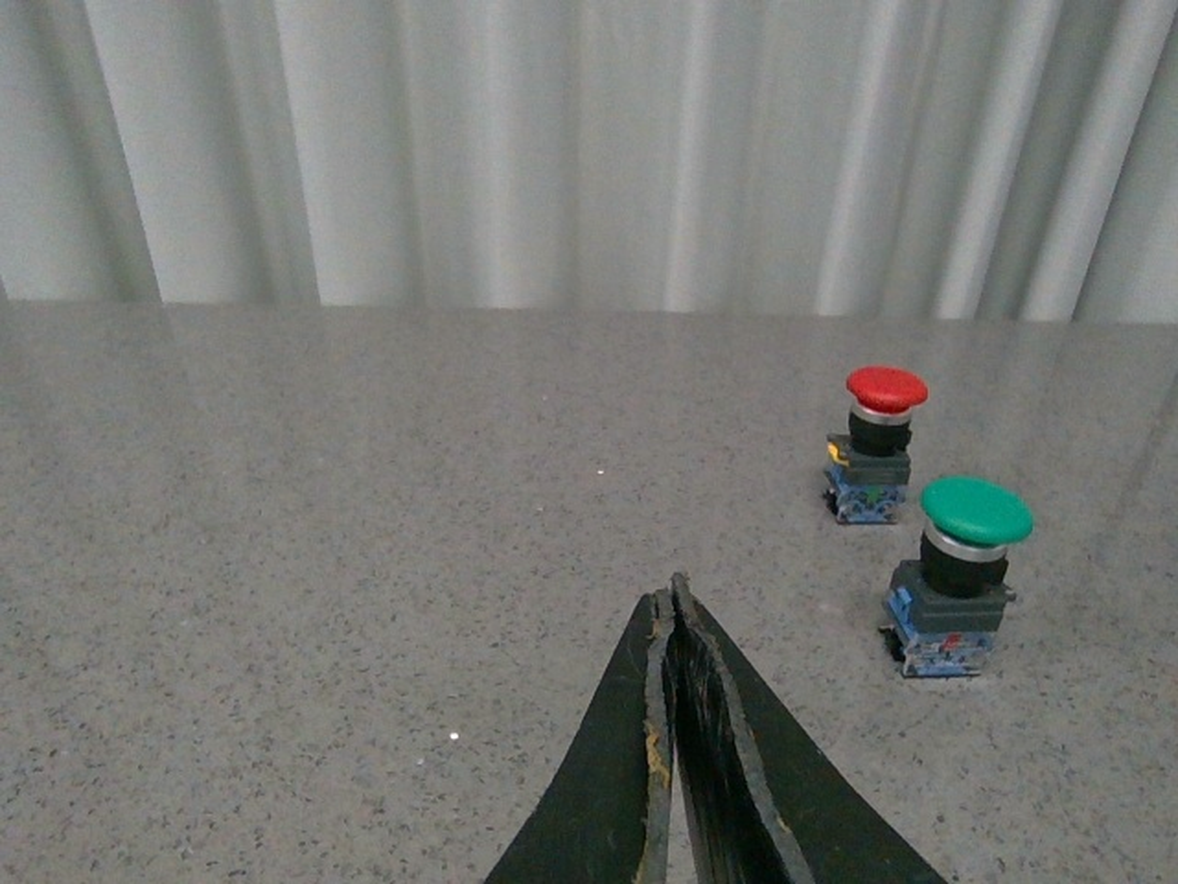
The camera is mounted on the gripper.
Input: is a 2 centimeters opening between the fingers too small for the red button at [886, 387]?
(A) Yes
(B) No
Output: (A) Yes
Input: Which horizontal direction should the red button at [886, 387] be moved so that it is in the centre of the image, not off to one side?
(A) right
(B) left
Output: (B) left
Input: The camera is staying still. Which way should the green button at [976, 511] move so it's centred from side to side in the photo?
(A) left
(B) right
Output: (A) left
